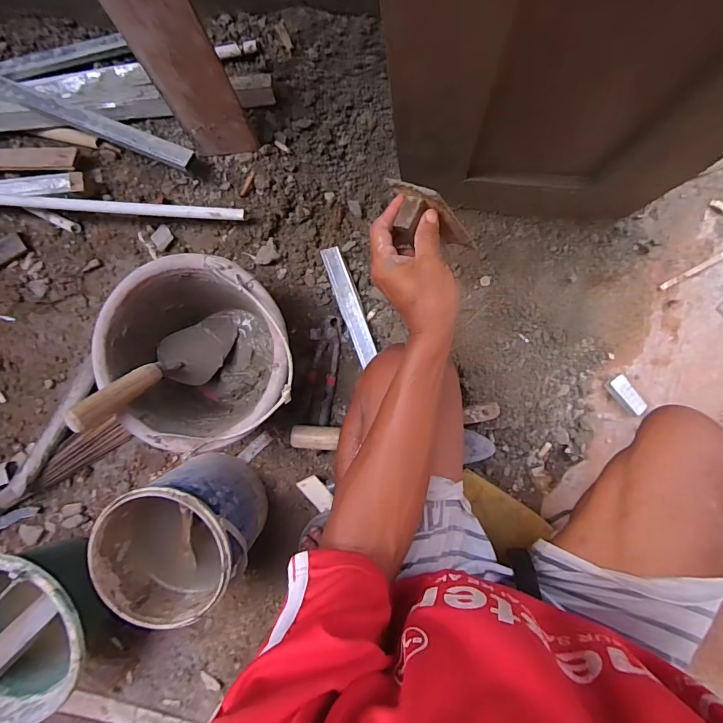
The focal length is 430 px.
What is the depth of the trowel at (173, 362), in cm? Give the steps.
Edges: (66, 414), (237, 338)
Real span ~ 26.7 cm
Apparent span = sqrt((237 - 66)**2 + (414 - 338)**2) = 187 px
Distance from the camera = focal length * real span / apparent span = 430 * 26.7 / 187 = 61.4 cm
